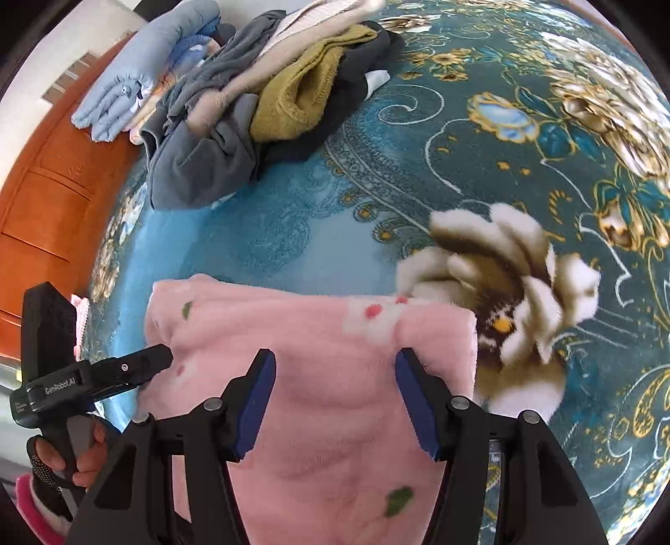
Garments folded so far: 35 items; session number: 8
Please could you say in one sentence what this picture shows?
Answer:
It shows a black gripper over a pink fleece cloth on a floral bed, with a pile of assorted clothes farther back.
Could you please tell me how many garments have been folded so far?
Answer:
35 items
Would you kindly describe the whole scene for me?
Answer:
A pink fleece cloth lies on a bed covered in teal fabric with a floral pattern, with black gripper jaws in front of it. A pile of clothes in grey, mustard, beige and light blue sits toward the far end of the bed, near an orange-brown wooden panel. Part of a person's hand is visible at the lower left, by a black handle.
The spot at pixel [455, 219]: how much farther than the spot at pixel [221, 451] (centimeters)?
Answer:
~11.3cm.
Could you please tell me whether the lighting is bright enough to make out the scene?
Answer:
Yes, the scene is lit well enough to see the fabrics and their patterns clearly.
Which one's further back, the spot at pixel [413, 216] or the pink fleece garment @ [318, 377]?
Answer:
The spot at pixel [413, 216].
